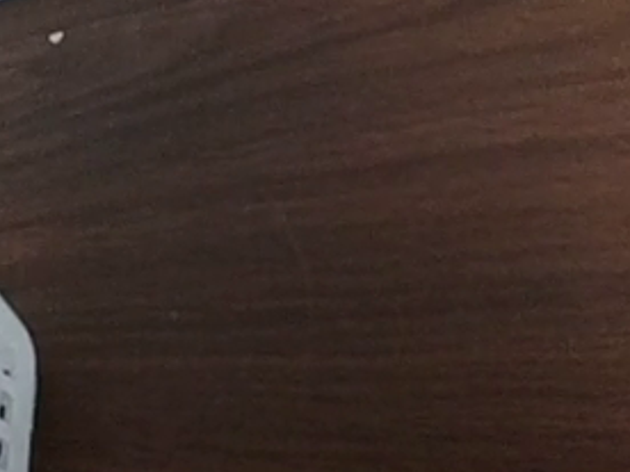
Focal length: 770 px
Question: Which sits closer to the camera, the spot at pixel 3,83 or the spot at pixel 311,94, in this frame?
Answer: the spot at pixel 311,94

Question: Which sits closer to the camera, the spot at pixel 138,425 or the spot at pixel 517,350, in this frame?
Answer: the spot at pixel 517,350

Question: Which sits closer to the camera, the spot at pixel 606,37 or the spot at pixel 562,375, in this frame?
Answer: the spot at pixel 562,375

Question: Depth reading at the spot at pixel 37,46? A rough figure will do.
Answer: 258 mm

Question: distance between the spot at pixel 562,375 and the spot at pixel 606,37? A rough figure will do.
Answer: 84 mm

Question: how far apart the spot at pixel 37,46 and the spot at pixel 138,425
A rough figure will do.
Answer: 152 mm

